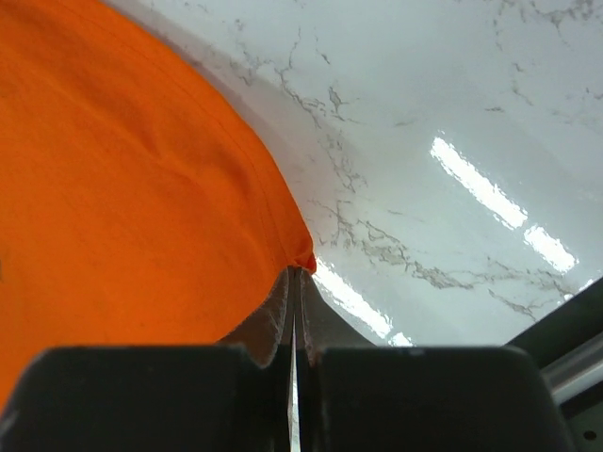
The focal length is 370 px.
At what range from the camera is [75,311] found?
289 millimetres

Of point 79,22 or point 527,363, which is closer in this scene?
point 527,363

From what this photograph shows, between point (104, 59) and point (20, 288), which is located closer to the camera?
point (104, 59)

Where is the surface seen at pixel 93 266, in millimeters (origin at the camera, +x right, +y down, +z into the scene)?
(-154, 30, 273)

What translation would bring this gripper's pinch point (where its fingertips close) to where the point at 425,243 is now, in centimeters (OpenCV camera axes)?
(7.5, -1.1, 6.5)

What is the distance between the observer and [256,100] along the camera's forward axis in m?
0.217

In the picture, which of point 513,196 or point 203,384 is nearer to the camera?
point 203,384

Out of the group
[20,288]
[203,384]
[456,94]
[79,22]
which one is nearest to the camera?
[203,384]

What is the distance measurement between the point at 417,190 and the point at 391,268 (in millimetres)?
50

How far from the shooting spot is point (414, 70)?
19.2 cm

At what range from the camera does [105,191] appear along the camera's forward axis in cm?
25.3

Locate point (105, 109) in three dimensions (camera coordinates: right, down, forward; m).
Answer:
(-0.123, -0.074, 0.232)

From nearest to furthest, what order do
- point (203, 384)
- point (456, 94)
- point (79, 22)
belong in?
point (203, 384) → point (456, 94) → point (79, 22)

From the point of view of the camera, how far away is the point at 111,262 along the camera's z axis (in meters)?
0.268

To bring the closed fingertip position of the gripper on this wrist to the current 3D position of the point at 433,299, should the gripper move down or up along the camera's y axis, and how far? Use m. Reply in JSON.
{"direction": "down", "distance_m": 0.023}

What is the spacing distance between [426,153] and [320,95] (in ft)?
0.220

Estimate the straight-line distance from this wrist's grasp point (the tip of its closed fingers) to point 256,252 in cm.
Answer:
8.2

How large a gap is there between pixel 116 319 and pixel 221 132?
17.1 centimetres

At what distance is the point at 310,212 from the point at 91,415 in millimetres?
200

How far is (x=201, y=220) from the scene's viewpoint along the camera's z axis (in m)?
0.237

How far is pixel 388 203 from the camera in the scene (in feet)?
0.700

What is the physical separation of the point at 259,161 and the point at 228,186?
0.082 ft

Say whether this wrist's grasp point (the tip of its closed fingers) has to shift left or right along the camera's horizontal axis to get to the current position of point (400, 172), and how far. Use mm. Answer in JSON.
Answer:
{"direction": "right", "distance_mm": 59}

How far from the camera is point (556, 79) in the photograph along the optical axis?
0.177 m

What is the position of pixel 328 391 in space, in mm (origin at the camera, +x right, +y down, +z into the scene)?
(2, 14, 32)

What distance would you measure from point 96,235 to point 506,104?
10.80 inches

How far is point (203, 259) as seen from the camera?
24.4 centimetres
